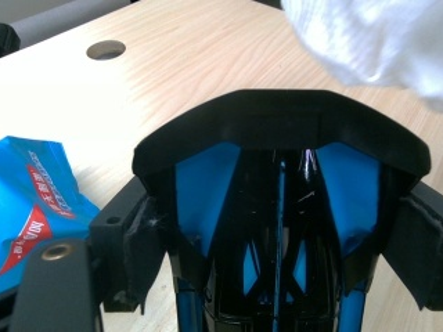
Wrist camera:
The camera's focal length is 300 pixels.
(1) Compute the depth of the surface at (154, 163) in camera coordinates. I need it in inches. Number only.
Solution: 2.9
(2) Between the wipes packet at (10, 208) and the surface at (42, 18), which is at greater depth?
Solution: surface at (42, 18)
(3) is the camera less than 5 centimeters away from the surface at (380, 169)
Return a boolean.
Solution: false
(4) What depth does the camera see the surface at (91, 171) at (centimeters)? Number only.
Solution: 27.3
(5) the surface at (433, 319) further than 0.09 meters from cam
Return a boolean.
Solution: true
